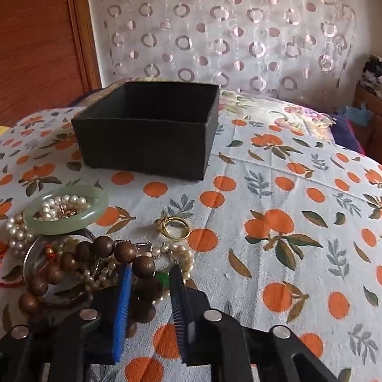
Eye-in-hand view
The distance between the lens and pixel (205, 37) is 164.1 cm.
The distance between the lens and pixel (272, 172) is 22.1 cm.
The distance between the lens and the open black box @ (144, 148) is 19.1 cm.
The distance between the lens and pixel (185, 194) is 19.2 cm.
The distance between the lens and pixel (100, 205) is 15.4 cm.
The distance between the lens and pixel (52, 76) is 89.6 cm.
